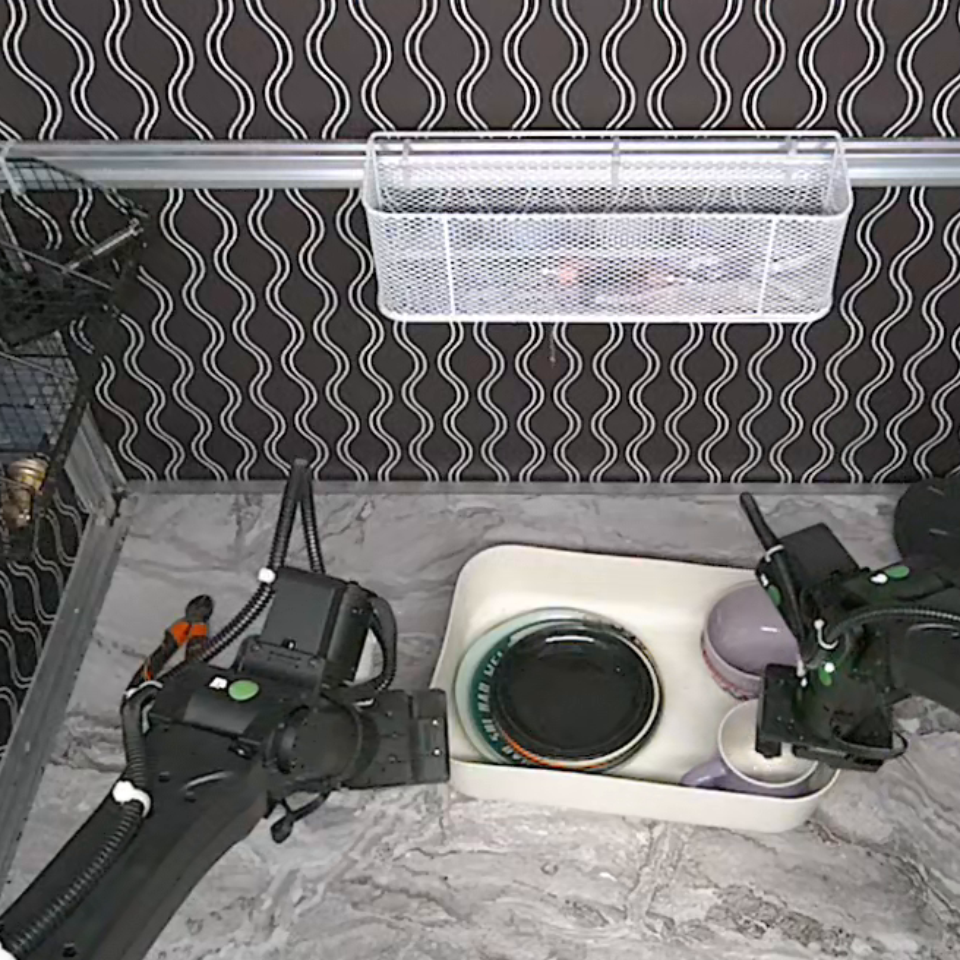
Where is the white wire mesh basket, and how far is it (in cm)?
(741, 239), 96.3 cm
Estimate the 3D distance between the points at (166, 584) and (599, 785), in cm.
52.6
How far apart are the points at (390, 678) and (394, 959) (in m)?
0.28
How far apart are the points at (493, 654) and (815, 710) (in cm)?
35.2
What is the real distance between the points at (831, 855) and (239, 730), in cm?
57.5
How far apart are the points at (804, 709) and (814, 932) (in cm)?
21.9
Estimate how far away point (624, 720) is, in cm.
98.2
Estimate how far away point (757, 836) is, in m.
0.96
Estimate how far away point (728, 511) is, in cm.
121.0
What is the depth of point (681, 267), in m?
0.97
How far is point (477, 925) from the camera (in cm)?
91.3
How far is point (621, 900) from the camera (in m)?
0.93
